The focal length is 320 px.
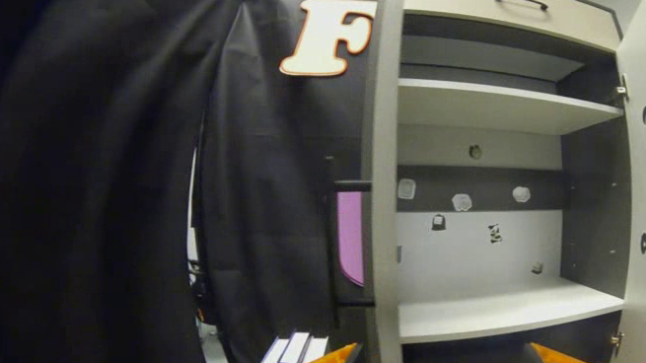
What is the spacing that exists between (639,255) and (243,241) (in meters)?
0.879

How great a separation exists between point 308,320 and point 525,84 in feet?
2.999

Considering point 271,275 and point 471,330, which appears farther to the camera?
point 271,275

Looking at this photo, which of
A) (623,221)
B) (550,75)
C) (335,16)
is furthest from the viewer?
(335,16)

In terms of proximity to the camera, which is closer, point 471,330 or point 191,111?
point 471,330

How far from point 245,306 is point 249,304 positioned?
1.4 centimetres

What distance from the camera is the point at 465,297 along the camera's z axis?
1.832 ft

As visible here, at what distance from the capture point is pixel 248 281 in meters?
0.778

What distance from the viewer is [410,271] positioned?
0.650 meters

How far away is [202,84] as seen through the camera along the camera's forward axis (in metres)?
0.748

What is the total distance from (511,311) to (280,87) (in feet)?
2.627

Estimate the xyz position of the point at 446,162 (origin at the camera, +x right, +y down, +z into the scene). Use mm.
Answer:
(274, -52, 670)

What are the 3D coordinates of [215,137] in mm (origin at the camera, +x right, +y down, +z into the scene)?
(-288, -129, 786)

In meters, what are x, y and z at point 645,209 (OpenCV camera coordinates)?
(0.526, 0.041, 0.317)

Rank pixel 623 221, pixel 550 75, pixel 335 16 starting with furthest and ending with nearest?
1. pixel 335 16
2. pixel 550 75
3. pixel 623 221

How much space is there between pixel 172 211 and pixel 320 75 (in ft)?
1.710

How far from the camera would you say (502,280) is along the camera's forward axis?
23.90 inches

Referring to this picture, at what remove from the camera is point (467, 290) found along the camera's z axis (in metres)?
0.600

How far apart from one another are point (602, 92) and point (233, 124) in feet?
2.894

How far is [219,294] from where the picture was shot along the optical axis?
0.764 metres

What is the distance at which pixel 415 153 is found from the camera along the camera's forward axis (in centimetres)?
68.5

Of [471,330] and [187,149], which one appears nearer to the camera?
[471,330]

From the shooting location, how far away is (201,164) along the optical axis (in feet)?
2.555
